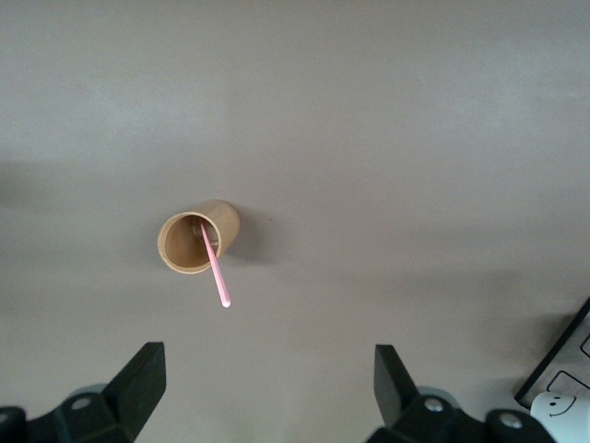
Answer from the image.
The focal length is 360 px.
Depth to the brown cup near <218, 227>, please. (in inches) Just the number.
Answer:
17.9
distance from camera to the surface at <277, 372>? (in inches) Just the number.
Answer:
24.2
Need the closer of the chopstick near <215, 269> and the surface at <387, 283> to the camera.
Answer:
chopstick near <215, 269>
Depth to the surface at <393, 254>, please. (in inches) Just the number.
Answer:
22.3
